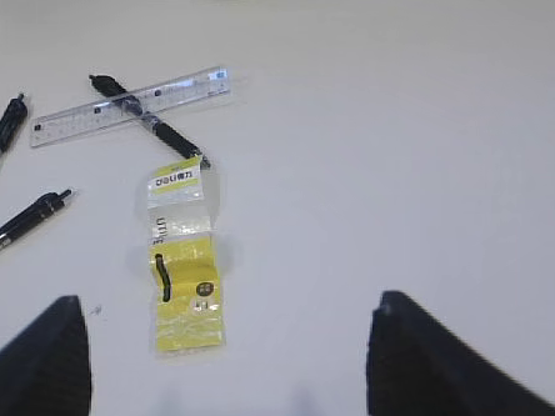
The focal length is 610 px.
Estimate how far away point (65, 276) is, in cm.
39.8
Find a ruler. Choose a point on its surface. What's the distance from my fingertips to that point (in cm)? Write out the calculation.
Where the fingertips would meet: at (223, 310), depth ≈ 12.1 cm
Ruler: at (84, 119), depth ≈ 48.1 cm
Forward = object depth - fingertip depth = 48.1 - 12.1 = 36.0 cm
Right of the fingertips ≈ -11.2 cm
Down from the fingertips ≈ -7.5 cm
Total distance = sqrt(forward^2 + right^2 + down^2) = sqrt(36.0^2 + (-11.2)^2 + (-7.5)^2) = 38.4 cm
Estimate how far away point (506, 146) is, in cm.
40.7
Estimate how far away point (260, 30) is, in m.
0.520
